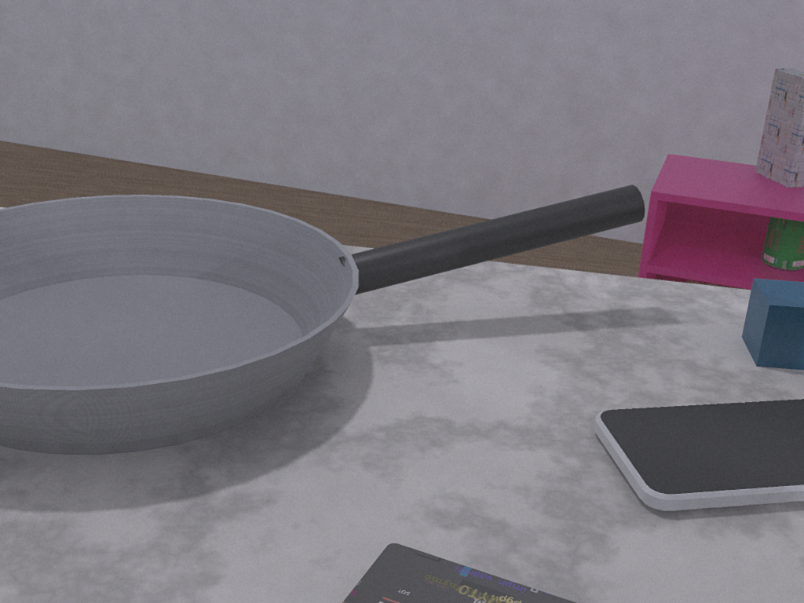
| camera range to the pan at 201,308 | 0.568 m. |
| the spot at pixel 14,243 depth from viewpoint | 0.579 m. |
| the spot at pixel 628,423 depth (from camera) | 0.465 m. |
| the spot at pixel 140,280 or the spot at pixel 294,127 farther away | The spot at pixel 294,127. |
